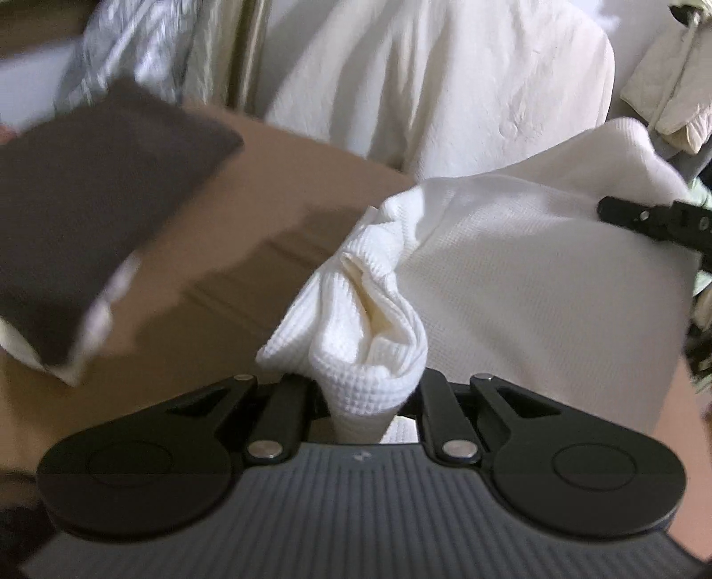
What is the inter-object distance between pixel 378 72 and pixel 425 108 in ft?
0.507

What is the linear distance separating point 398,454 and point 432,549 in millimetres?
23

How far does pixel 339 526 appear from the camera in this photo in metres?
0.044

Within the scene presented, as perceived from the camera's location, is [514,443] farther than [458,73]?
No

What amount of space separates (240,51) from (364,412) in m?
1.150

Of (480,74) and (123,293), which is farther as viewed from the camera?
(480,74)

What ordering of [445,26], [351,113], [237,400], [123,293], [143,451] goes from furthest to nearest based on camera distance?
[351,113] → [445,26] → [123,293] → [237,400] → [143,451]

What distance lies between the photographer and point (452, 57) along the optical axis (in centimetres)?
57.5

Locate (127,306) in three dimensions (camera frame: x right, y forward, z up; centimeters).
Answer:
(-20.9, 23.9, -1.1)

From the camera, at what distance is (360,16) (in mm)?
609

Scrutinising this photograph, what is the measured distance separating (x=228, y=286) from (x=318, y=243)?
0.122 metres

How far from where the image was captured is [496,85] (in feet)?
1.917

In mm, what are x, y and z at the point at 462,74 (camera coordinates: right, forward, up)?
(216, 582, 477)

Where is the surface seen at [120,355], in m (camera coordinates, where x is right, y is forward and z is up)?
(-0.194, 0.208, -0.050)

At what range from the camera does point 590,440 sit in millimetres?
56

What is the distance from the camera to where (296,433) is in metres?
0.068

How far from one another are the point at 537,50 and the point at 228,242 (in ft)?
2.530

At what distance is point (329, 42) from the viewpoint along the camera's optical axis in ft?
2.179

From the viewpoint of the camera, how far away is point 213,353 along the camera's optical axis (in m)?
0.244

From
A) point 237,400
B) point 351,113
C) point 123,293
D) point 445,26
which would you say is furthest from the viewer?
point 351,113

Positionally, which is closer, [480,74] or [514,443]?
[514,443]

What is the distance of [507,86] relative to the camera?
23.02 inches

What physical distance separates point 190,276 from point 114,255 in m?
0.098
